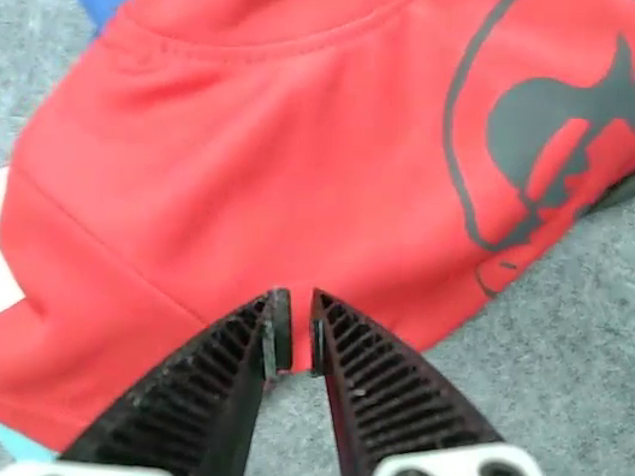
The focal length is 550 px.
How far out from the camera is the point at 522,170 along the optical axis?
193 millimetres

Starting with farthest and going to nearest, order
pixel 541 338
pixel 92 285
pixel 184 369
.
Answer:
pixel 541 338 > pixel 92 285 > pixel 184 369

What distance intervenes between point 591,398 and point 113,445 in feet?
0.758

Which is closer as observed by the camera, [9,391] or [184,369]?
[184,369]

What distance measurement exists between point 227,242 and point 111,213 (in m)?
0.039

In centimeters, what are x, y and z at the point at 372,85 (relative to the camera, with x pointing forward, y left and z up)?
(19.0, -1.9, 5.3)

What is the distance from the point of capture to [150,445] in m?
0.084

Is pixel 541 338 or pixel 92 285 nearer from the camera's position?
pixel 92 285

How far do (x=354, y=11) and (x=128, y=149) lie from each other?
0.300 ft

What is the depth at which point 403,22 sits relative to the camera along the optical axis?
0.619 ft

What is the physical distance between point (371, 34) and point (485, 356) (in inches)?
5.83

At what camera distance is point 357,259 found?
7.59 inches

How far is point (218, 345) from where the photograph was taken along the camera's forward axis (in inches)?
4.27

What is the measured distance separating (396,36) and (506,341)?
0.464ft

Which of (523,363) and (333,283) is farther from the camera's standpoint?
(523,363)

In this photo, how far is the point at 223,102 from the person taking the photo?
0.188 m

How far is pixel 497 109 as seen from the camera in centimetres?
19.2

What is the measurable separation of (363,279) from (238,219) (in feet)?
0.159

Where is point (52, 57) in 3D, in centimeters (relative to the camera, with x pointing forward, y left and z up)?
(23.5, 11.5, 7.9)

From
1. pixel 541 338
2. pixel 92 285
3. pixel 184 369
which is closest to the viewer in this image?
pixel 184 369

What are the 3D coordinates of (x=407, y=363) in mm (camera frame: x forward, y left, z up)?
(100, -16, -23)

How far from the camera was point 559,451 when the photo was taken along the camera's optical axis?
0.825ft

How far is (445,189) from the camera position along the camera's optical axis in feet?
0.634
